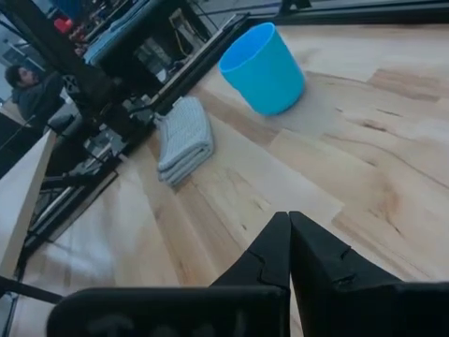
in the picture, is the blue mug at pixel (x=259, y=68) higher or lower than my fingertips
The blue mug at pixel (x=259, y=68) is higher in the picture.

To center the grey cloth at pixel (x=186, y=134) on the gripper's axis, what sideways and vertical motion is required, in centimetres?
Go 12.8 centimetres left and 6.4 centimetres down.

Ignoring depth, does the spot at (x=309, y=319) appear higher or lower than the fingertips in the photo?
The spot at (x=309, y=319) is lower in the photo.

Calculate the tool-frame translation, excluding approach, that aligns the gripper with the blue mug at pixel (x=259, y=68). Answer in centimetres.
Move 0.8 centimetres left and 4.2 centimetres up.

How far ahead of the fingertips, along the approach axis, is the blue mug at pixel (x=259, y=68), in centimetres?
27.9 centimetres in the pointing direction.

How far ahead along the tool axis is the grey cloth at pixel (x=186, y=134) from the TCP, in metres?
Around 0.393 metres to go.

